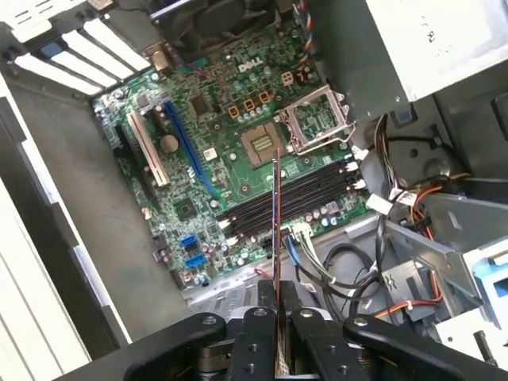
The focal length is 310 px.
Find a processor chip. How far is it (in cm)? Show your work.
Position in the image: (262, 140)
Edges: (255, 127), (269, 160)
Size in the image = √((269 - 255)² + (160 - 127)²) = 36 px
Real size ≈ 3.9 cm
Depth = focal length · real size / size in the image = 310 · 3.9 / 36 = 33.6 cm
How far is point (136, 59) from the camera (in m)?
0.319
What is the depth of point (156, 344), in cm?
9.5
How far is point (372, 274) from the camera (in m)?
0.321
